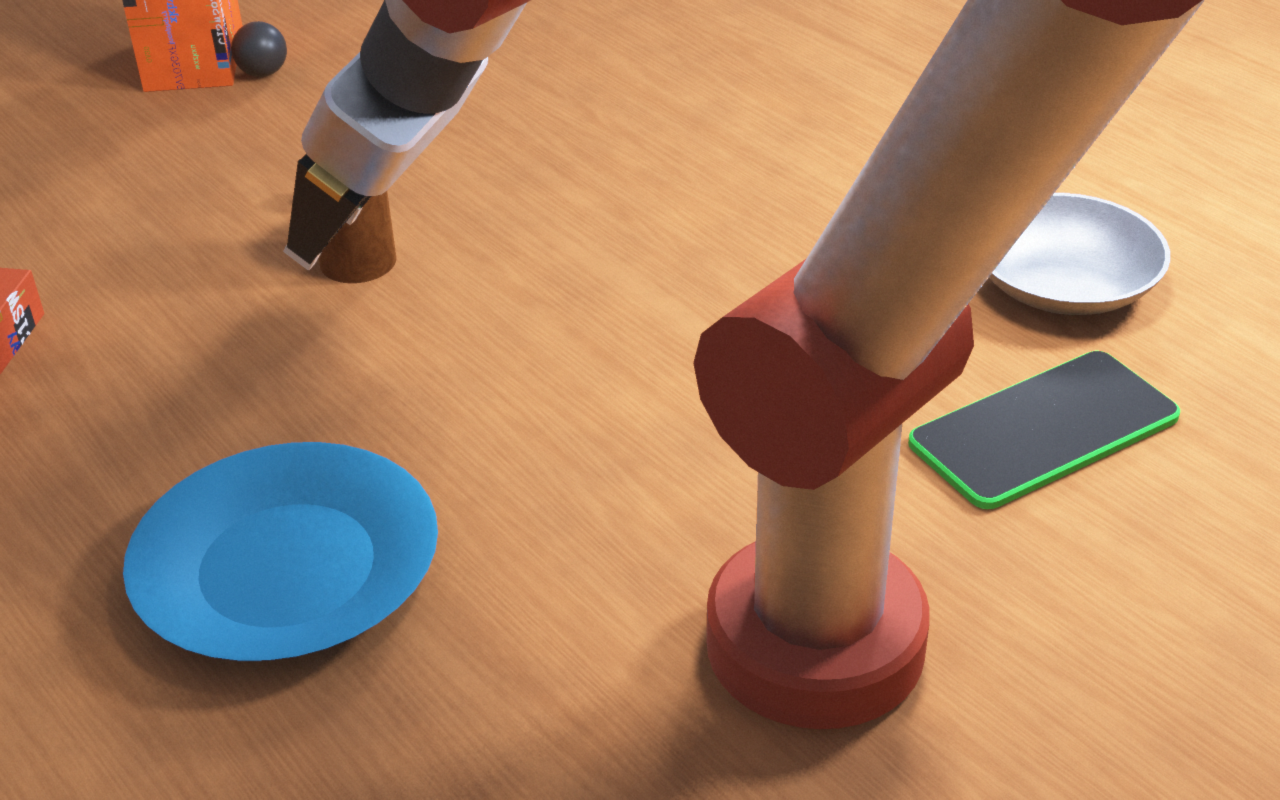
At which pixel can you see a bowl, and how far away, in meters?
(1083, 257), 1.103 meters

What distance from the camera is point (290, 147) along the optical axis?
1242 millimetres

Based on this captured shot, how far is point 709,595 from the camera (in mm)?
836

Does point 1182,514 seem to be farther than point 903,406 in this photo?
Yes

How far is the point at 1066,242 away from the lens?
1.112 m

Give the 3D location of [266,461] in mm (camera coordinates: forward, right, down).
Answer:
(945, -210, 35)

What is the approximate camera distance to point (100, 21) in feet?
4.619

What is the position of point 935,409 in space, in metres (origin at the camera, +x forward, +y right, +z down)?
(0.993, 0.175, 0.006)

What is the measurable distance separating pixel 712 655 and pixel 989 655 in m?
0.141

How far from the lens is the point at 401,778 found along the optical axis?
792mm

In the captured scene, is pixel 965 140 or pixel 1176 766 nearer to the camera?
pixel 965 140

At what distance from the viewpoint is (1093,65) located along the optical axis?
1.768ft

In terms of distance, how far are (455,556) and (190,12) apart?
581 millimetres

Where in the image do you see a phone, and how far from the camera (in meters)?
[1042,428], 0.965 meters

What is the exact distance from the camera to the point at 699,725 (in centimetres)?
81.2

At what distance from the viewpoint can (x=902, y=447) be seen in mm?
967

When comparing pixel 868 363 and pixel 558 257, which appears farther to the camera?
pixel 558 257

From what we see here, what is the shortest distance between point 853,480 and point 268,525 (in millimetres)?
353
